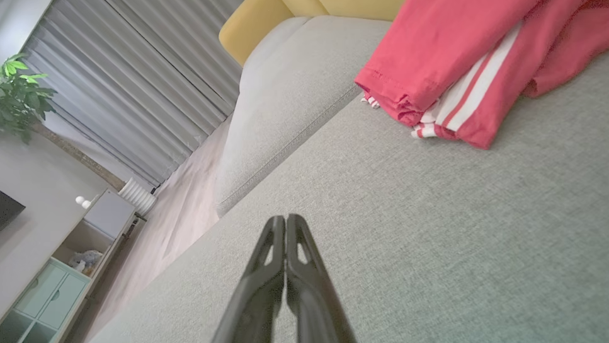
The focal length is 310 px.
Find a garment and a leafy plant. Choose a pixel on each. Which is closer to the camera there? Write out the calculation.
Garment: pixel (516, 12), depth ≈ 18.5 cm
Leafy plant: pixel (6, 95), depth ≈ 260.6 cm
Comparison: 18.5 < 260.6
Closer to the camera: garment
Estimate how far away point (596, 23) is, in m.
0.17
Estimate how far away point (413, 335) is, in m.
0.15
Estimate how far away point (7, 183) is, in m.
2.52
